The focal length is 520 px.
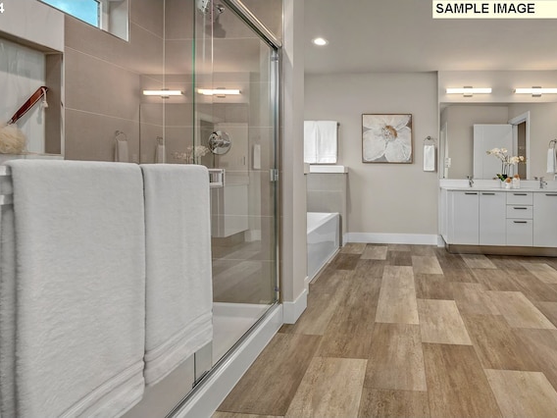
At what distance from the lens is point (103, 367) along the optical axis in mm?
1127

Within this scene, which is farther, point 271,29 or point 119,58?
point 271,29

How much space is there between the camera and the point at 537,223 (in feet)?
20.9

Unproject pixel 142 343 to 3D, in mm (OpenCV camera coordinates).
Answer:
(-336, 333, 1288)

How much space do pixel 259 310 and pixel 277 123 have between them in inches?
47.0

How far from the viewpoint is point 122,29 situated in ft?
6.35

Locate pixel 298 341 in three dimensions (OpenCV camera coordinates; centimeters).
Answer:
(12, 78, 305)

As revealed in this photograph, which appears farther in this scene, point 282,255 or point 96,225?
point 282,255

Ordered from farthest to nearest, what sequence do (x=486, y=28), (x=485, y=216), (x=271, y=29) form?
(x=485, y=216)
(x=486, y=28)
(x=271, y=29)

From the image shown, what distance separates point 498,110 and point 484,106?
0.61ft

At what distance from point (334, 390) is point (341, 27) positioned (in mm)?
4028

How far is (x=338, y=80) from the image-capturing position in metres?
7.66

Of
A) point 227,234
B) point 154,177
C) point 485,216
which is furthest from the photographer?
point 485,216

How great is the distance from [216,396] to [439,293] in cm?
271

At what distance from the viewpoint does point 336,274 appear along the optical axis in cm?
523

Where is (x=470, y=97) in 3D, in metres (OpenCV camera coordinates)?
(2.62, -1.52, 7.16)

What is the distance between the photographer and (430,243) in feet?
24.6

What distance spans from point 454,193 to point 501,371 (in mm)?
4233

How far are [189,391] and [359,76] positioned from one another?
252 inches

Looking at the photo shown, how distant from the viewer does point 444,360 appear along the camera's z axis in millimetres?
2725

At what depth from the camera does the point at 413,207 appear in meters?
7.52

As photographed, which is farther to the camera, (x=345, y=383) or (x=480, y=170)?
(x=480, y=170)

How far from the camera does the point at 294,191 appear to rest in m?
3.46
